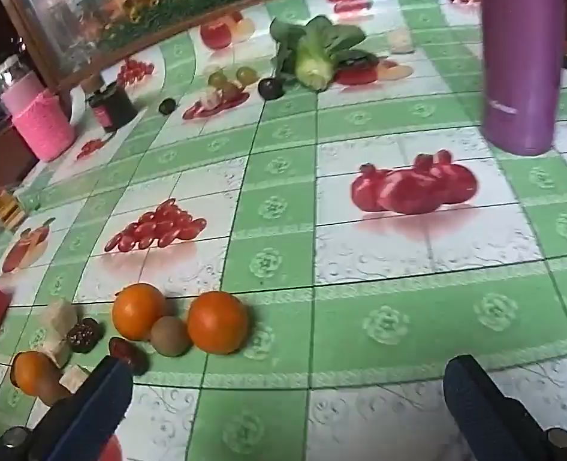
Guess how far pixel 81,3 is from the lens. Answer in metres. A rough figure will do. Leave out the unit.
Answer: 1.08
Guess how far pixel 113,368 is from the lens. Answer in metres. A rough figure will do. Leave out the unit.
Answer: 0.09
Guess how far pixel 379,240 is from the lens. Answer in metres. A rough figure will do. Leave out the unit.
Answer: 0.21
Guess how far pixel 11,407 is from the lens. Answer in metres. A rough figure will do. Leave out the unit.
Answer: 0.19
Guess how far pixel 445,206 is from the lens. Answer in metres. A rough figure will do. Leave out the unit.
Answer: 0.22
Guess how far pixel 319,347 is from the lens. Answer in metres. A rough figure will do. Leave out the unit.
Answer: 0.18
